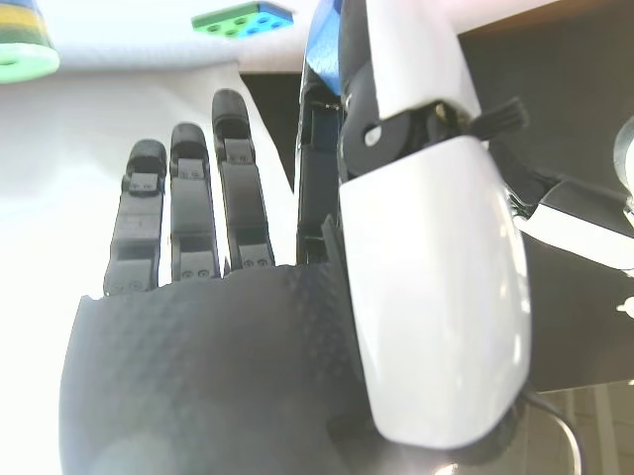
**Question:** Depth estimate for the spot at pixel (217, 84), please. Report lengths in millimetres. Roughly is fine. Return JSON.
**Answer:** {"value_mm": 419}

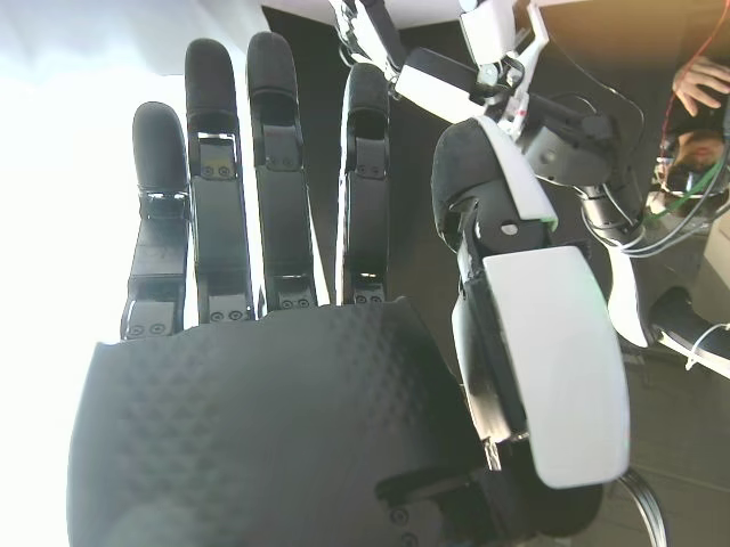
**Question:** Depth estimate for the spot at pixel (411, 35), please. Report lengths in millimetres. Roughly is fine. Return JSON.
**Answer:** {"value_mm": 888}

